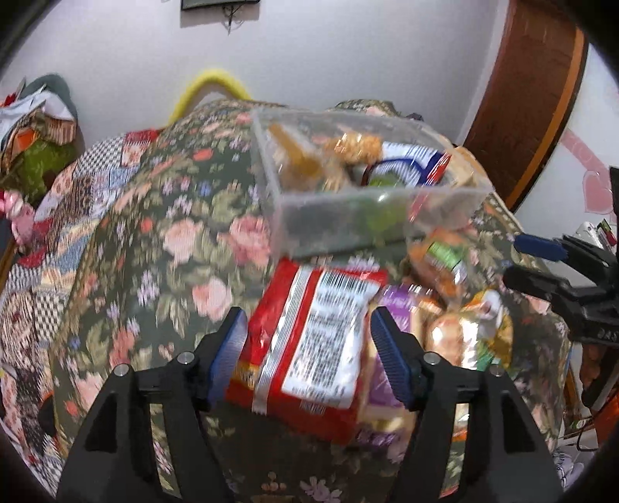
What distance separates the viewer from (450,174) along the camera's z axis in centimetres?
22.7

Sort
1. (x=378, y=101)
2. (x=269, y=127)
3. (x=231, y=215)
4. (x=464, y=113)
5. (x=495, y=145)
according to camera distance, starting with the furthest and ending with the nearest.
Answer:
(x=464, y=113) → (x=495, y=145) → (x=378, y=101) → (x=231, y=215) → (x=269, y=127)

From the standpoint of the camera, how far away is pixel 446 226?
25.0cm

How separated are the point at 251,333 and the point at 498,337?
0.634 feet

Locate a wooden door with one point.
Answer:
(530,101)

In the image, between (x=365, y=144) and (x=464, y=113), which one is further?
(x=464, y=113)

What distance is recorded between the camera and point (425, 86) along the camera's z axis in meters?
1.331

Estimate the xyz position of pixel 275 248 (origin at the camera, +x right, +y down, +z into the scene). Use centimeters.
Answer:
(-2.8, -0.1, 19.0)

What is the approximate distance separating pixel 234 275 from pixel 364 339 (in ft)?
0.395

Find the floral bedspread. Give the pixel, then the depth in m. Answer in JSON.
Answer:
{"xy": [162, 247], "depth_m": 0.195}

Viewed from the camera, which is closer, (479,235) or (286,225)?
(286,225)

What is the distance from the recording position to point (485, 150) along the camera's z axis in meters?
1.549

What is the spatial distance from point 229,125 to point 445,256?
380 millimetres

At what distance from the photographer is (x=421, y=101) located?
1447 millimetres

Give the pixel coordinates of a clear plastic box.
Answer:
(348, 228)

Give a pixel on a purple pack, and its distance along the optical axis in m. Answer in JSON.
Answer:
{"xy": [402, 305], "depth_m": 0.157}

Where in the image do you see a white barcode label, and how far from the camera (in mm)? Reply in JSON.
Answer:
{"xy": [309, 336], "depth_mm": 134}

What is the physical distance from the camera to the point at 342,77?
1.194m

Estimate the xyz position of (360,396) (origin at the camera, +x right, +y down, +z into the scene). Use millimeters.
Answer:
(28, 83, 115)

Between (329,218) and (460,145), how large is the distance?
7.886ft

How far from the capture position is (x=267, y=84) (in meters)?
1.115

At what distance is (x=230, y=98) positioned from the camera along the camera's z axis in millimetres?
1107
